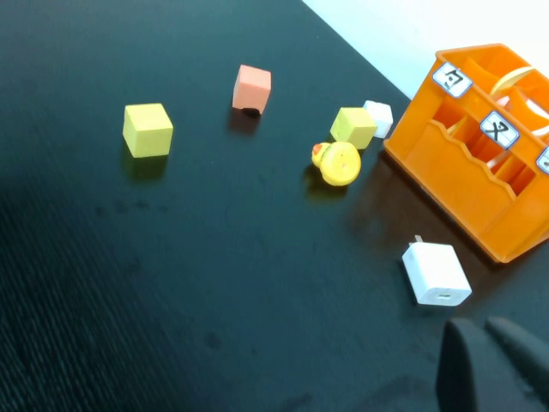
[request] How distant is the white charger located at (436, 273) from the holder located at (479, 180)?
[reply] Roughly 13.0 centimetres.
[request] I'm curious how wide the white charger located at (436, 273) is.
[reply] About 5.2 centimetres, judging by the image.
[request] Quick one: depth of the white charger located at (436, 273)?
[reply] 48.6 centimetres or so.
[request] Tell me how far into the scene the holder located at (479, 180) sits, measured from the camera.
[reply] It's 55.2 centimetres away.
